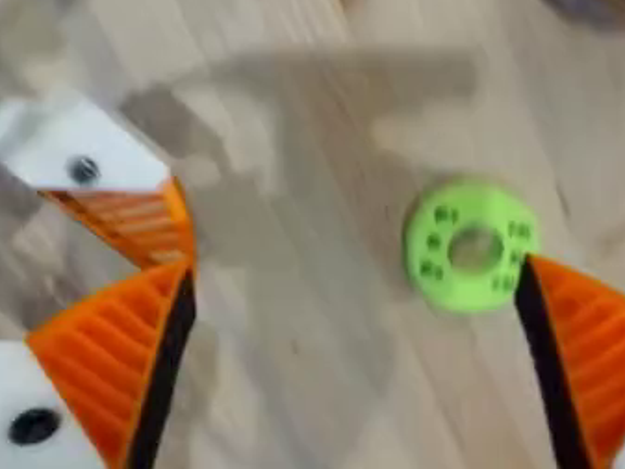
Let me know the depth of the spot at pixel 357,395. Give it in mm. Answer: 485 millimetres
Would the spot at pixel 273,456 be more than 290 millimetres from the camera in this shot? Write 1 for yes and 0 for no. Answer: 1
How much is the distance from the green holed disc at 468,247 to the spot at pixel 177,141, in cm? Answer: 20.5 centimetres
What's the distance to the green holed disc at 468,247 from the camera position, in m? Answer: 0.460 metres
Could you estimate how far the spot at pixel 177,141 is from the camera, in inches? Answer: 17.1 inches
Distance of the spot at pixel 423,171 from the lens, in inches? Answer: 17.7 inches
